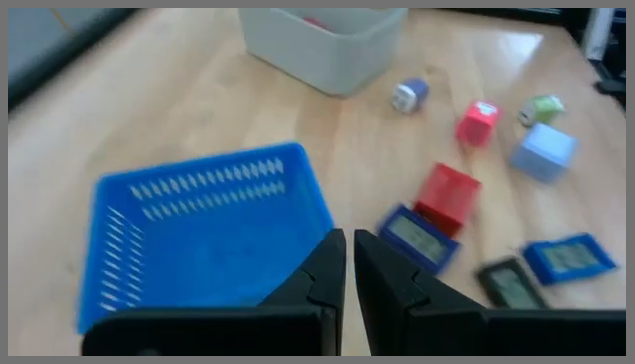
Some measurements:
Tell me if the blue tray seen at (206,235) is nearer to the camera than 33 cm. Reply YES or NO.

YES.

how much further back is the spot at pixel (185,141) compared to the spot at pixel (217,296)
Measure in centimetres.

9.9

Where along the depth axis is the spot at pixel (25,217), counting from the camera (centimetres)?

26.8

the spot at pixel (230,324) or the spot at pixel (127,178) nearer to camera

spot at pixel (230,324)

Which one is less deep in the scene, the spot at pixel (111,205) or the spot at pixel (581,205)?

spot at pixel (111,205)

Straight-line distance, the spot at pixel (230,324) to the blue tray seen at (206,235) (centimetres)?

24.6

